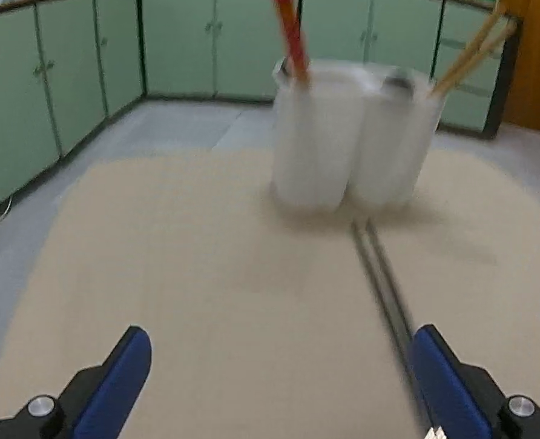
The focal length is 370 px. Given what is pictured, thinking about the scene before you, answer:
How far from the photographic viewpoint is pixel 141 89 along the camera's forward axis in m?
2.132

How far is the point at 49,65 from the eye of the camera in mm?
1259

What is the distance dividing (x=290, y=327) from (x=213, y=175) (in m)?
0.212

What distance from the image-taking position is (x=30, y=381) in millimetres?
187

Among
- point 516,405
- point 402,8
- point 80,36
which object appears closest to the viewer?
point 516,405

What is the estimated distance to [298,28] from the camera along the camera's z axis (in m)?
0.219

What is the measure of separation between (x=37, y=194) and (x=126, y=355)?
60.40 inches

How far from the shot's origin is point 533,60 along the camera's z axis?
77.35 inches

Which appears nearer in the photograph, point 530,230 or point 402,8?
point 530,230

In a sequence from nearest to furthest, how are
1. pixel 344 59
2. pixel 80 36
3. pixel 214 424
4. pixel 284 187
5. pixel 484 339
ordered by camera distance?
pixel 214 424 < pixel 484 339 < pixel 284 187 < pixel 80 36 < pixel 344 59

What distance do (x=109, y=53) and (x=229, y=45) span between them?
2.167 feet

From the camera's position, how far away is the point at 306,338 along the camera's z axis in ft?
0.754

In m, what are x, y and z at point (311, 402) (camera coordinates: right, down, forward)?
(0.023, 0.104, 0.192)

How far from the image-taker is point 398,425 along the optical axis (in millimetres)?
177

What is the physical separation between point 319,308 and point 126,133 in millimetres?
1806

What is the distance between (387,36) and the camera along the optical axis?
5.602ft

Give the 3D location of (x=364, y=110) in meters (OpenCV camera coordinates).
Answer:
(0.075, -0.088, 0.284)

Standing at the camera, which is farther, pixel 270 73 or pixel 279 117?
pixel 270 73

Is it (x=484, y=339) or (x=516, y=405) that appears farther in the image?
(x=484, y=339)

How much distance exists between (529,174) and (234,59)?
1738mm

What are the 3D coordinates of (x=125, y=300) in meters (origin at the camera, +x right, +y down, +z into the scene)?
(-0.105, 0.057, 0.250)

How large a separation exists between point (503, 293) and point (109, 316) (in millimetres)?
307

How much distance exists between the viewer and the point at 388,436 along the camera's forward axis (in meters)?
0.172
